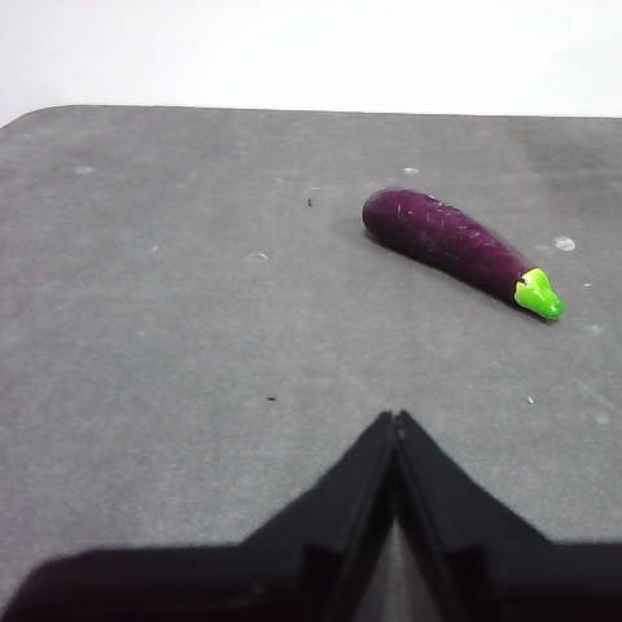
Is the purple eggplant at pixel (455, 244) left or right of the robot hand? Right, as far as I can tell.
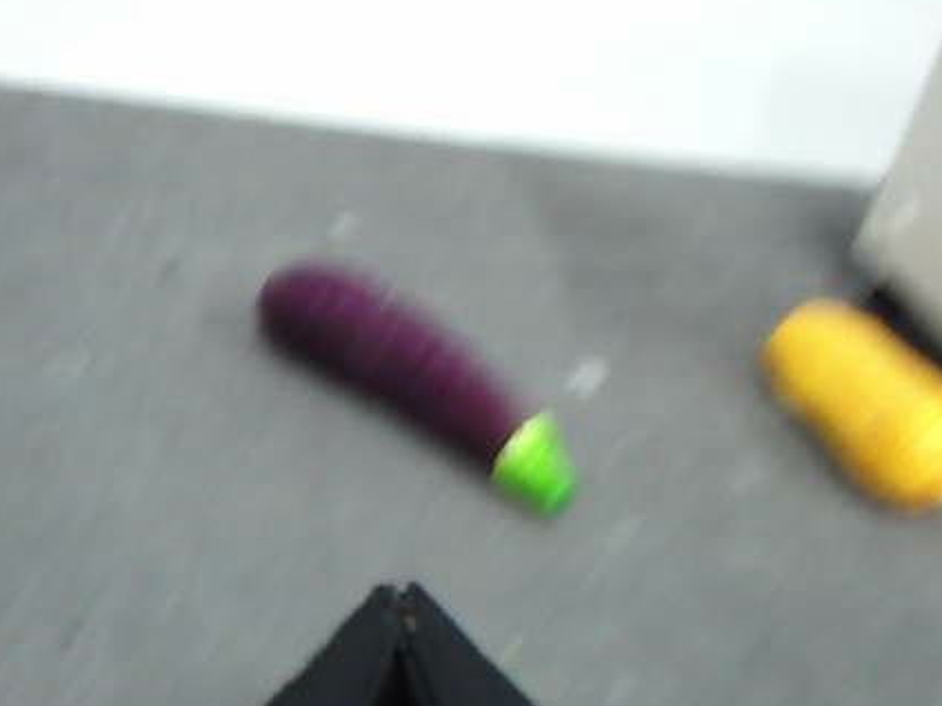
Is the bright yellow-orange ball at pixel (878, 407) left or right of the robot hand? Right, as far as I can tell.
